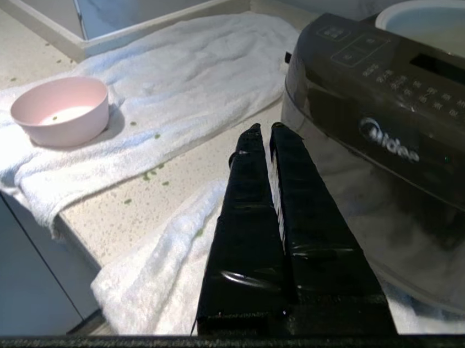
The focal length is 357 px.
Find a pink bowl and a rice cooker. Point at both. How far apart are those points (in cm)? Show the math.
Pink bowl: pixel (59, 110), depth ≈ 49.8 cm
Rice cooker: pixel (429, 139), depth ≈ 19.0 cm
Offset in the image plane ≈ 36.2 cm
Depth offset = 49.8 - 19.0 = 30.8 cm
Distance = √(offset in the image plane² + depth offset²) = √(36.2² + 30.8²) = 47.5 cm
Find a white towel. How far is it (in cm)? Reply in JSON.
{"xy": [198, 73], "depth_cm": 59.7}
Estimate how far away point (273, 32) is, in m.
0.696
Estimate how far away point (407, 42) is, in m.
0.250
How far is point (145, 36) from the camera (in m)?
0.653
